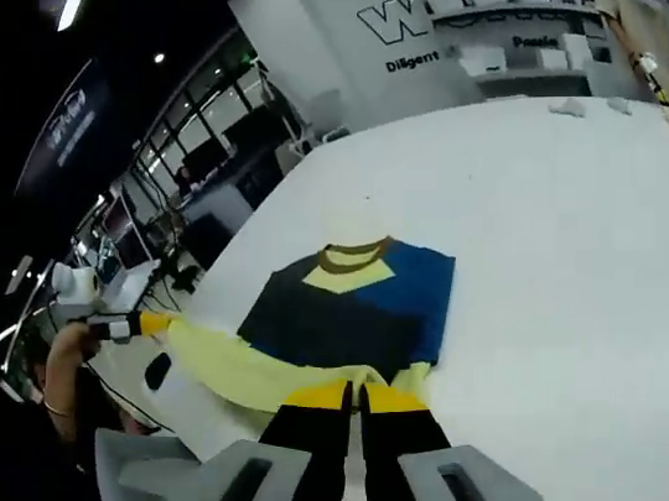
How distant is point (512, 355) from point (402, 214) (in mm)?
317

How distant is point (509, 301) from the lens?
0.795 feet

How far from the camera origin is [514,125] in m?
0.531

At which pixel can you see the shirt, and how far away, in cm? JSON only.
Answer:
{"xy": [349, 302], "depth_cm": 35.8}

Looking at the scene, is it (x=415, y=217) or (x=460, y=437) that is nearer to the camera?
(x=460, y=437)

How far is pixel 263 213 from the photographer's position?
0.842m

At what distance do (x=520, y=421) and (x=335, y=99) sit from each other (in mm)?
2339

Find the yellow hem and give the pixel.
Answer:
(238, 371)

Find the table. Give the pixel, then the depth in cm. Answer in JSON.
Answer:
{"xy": [559, 274], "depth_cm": 22.4}

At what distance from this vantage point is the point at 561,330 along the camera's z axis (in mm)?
182

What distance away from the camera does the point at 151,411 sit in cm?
39.0

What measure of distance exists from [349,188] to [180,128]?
15.523 feet

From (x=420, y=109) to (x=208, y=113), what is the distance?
3222 mm

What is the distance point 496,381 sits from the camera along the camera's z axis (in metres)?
0.191

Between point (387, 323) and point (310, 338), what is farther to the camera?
point (310, 338)

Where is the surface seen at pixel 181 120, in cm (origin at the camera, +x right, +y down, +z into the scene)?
(-275.0, -232.5, 364.9)

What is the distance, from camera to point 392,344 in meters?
0.275

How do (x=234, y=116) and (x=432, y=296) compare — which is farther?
(x=234, y=116)

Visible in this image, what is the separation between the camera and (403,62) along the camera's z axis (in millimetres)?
1951

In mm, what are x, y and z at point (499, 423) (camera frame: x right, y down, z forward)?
(145, 154, 159)
